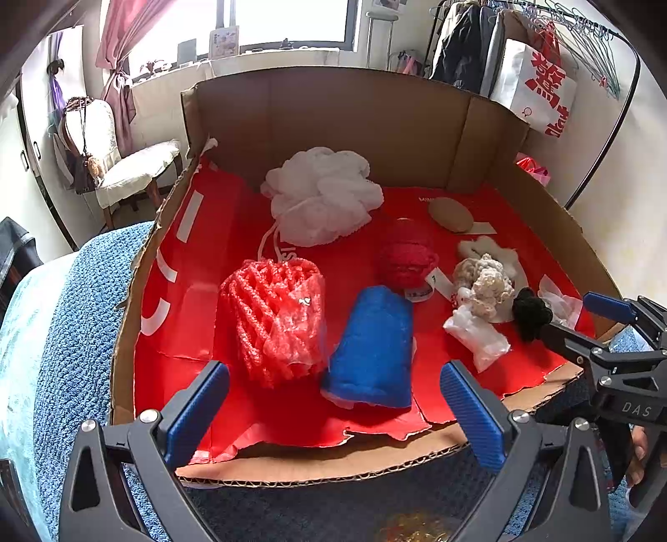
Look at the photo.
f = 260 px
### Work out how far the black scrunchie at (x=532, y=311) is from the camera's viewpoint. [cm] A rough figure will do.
16 cm

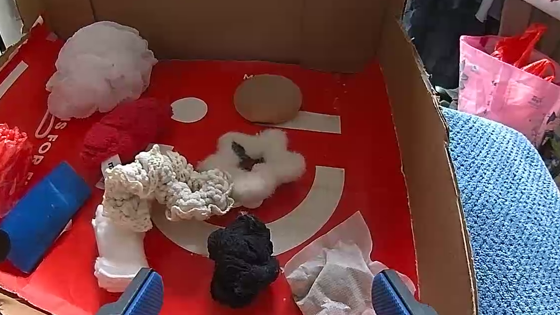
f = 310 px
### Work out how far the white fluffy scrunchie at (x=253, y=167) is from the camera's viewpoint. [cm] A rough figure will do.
18 cm

